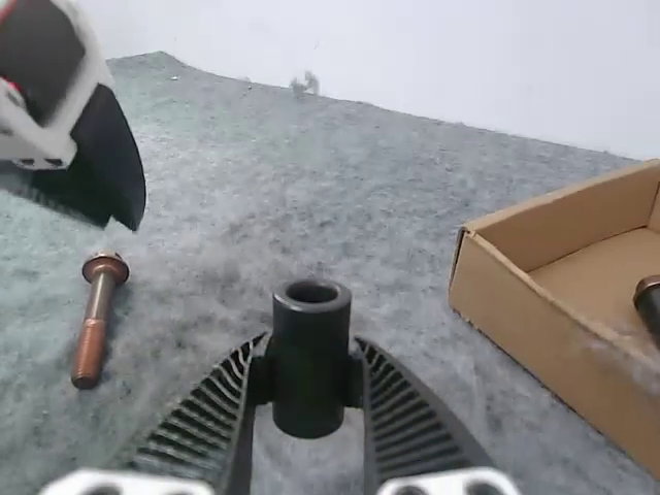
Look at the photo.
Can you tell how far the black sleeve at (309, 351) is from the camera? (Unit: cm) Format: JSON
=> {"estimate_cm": 11.0}
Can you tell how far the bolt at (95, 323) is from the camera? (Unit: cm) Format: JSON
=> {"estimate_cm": 19.1}
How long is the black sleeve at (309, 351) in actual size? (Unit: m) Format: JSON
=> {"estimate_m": 0.040}
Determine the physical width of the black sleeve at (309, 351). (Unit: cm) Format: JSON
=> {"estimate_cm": 2.0}
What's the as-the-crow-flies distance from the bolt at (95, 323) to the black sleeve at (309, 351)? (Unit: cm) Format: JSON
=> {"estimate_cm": 12.4}
